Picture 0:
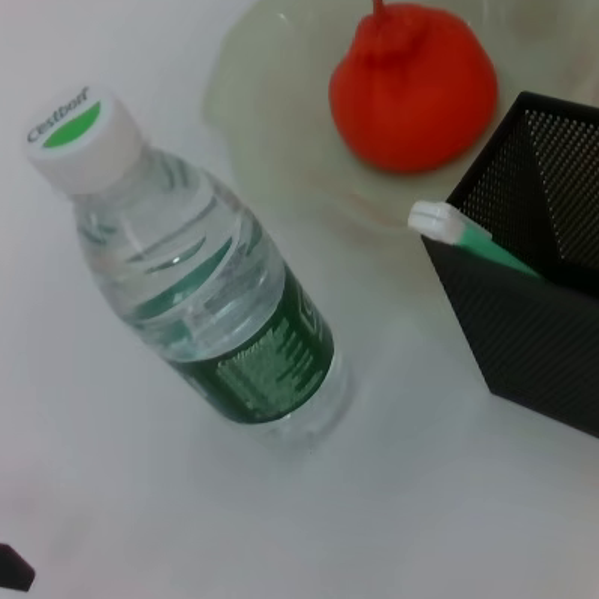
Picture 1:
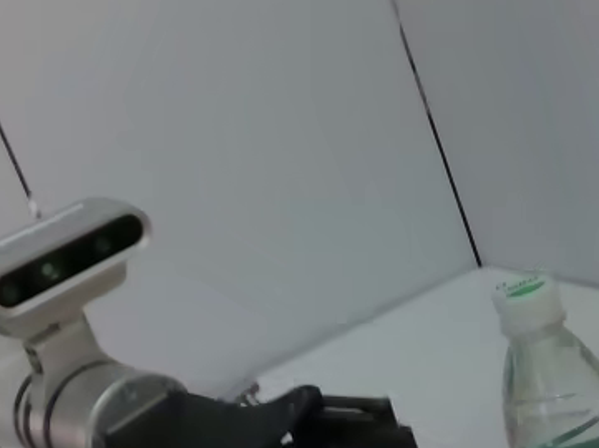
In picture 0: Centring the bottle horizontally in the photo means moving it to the right.
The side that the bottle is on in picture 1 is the right.
